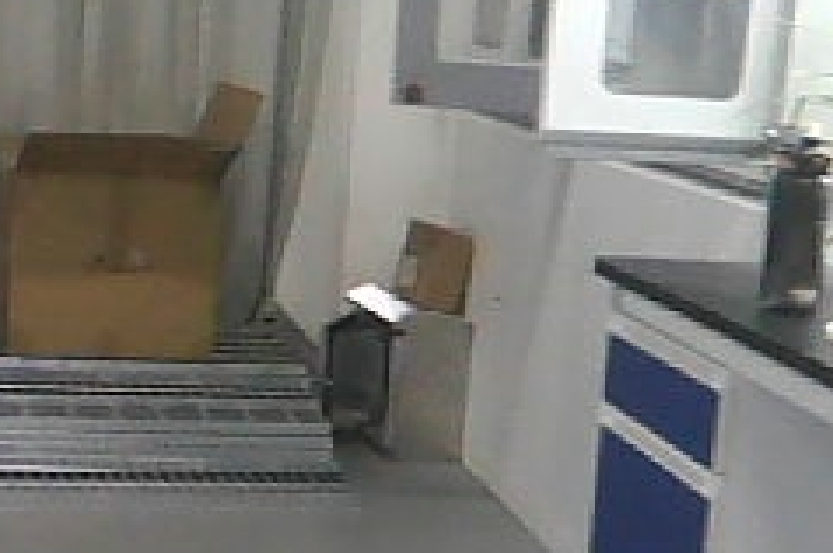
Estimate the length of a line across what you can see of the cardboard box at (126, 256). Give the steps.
Physical size ≈ 51.0 cm
Edges: (126, 134), (126, 355)
Size in pixels = 355 − 134 = 221 px
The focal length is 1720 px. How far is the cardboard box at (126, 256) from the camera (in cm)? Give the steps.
Depth = focal length × physical size / size in pixels = 1720 × 51.0 / 221 = 396.9 cm
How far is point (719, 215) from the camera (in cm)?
282.4
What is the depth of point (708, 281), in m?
2.394
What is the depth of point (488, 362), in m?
4.027
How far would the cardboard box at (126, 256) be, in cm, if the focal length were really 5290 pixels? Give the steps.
Depth = focal length × physical size / size in pixels = 5290 × 51.0 / 221 = 1220.8 cm
